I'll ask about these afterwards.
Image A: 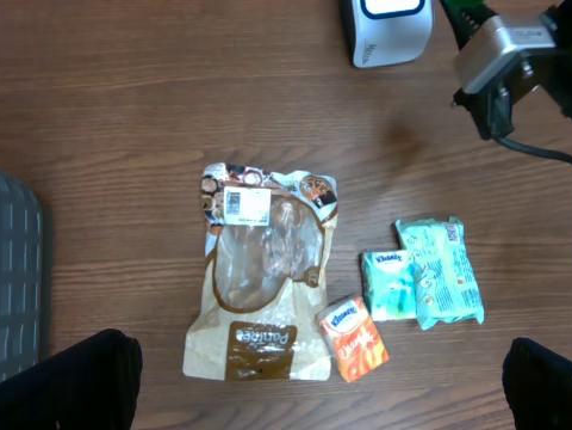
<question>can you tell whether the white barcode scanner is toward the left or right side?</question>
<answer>Right</answer>
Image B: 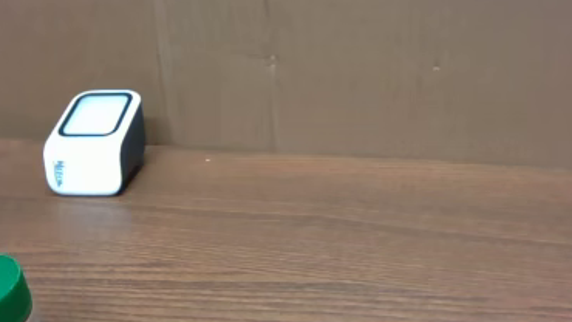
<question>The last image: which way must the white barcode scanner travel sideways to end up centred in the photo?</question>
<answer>Right</answer>
